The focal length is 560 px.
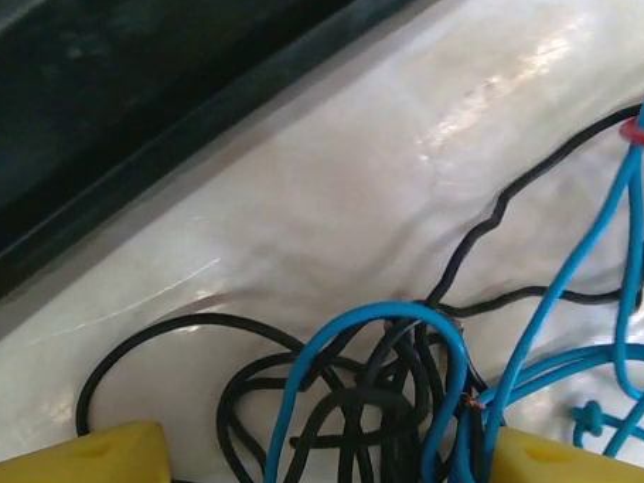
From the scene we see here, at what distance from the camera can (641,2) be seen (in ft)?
0.318

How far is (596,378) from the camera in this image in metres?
0.099

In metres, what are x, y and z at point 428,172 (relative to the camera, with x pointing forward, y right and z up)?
(0.096, 0.018, 0.012)

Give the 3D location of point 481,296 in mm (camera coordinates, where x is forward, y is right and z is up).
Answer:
(97, 28, -10)

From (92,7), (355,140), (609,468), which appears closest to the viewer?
(92,7)

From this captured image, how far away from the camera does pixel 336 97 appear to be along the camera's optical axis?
0.094 meters

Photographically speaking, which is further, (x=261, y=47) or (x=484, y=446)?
(x=484, y=446)

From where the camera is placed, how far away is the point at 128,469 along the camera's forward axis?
7.6 centimetres

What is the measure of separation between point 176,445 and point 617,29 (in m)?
0.105

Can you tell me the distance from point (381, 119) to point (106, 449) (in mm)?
67

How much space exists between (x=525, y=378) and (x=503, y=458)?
0.021m

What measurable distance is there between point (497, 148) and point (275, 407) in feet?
0.193

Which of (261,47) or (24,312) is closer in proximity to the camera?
(261,47)

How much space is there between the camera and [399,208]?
0.096 meters

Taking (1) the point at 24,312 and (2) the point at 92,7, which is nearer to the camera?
(2) the point at 92,7

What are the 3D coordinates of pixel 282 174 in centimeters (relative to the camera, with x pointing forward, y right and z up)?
(9.4, -0.7, 1.1)

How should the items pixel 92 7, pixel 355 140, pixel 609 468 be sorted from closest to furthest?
pixel 92 7
pixel 609 468
pixel 355 140

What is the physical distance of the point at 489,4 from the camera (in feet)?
0.313

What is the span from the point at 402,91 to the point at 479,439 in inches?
2.28

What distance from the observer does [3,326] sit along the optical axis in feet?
0.304

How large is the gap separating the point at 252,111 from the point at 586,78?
0.212 feet

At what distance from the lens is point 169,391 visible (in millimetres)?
95

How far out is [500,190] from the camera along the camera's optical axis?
3.81 inches
